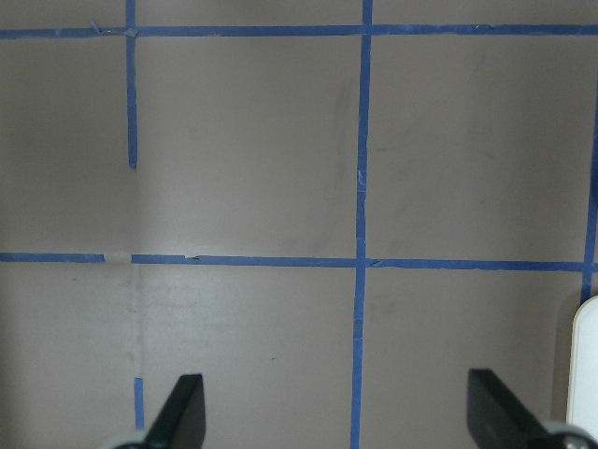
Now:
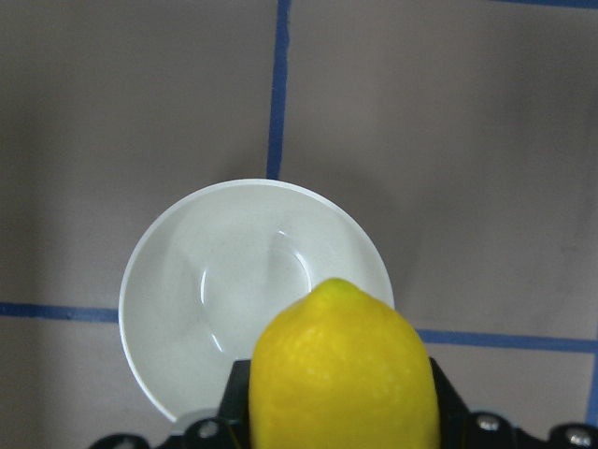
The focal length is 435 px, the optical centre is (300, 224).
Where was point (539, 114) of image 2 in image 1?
[301, 108]
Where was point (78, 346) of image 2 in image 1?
[20, 279]
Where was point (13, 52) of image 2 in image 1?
out of view
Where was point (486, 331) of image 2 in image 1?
[281, 256]
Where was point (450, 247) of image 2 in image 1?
[252, 201]
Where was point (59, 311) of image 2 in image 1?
[7, 256]
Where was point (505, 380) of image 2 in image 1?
[297, 289]
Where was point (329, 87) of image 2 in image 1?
[162, 100]
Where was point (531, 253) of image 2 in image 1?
[306, 202]
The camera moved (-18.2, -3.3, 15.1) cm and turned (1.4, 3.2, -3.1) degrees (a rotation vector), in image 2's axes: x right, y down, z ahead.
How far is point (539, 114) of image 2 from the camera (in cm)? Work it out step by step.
Same point in image 1: (301, 108)
Lens distortion: small
Corrected for the turn = (301, 108) rotated by (-1.4, -3.2, 3.1) degrees = (283, 119)
Shift in x = 283 - 539 = -256 px
Pixels from centre = 283 - 300 = -17 px
Depth = (focal length × move right - pixels from centre × move ahead) / shift = (435 × (-18.2) - (-17) × 15.1) / (-256) = (-7917 - (-256.7)) / (-256) = -7660.3 / (-256) = 29.9 cm
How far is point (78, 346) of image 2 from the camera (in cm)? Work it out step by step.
Same point in image 1: (20, 279)
Lens distortion: small
Corrected for the turn = (20, 279) rotated by (-1.4, -3.2, 3.1) degrees = (-20, 276)
Shift in x = -20 - 78 = -98 px
Pixels from centre = -20 - 300 = -320 px
Depth = (focal length × move right - pixels from centre × move ahead) / shift = (435 × (-18.2) - (-320) × 15.1) / (-98) = (-7917 - (-4832)) / (-98) = -3085 / (-98) = 31.5 cm
